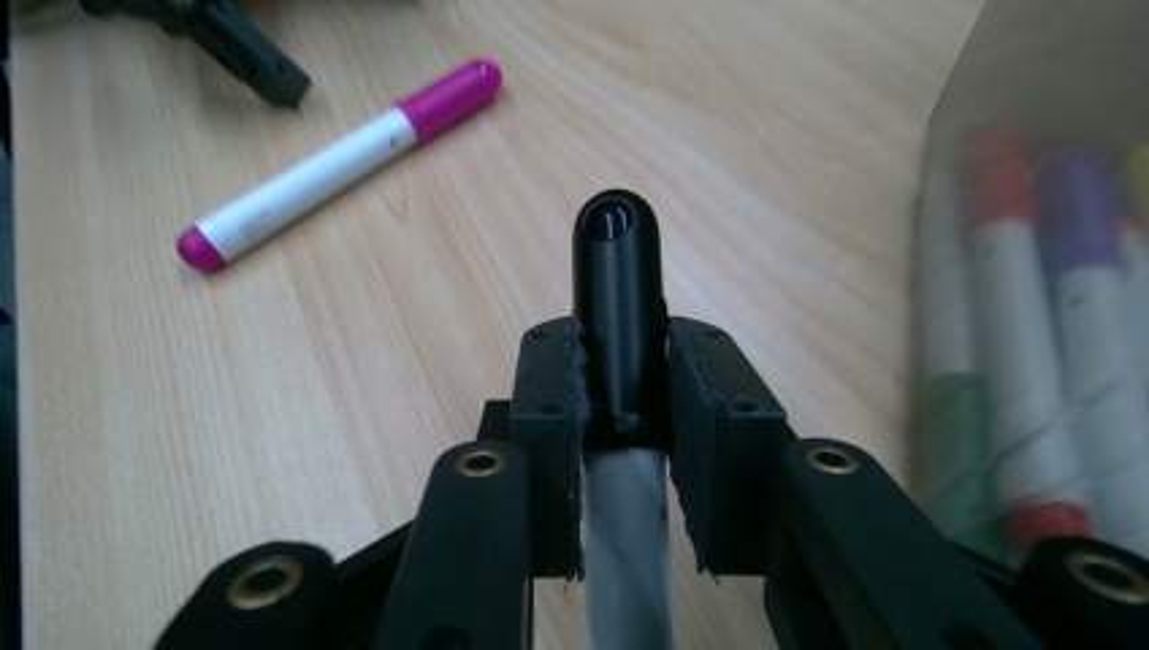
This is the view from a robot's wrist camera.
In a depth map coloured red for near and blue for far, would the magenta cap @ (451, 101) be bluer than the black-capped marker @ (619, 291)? Yes.
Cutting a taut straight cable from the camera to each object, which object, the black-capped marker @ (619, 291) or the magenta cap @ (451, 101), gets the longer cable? The magenta cap.
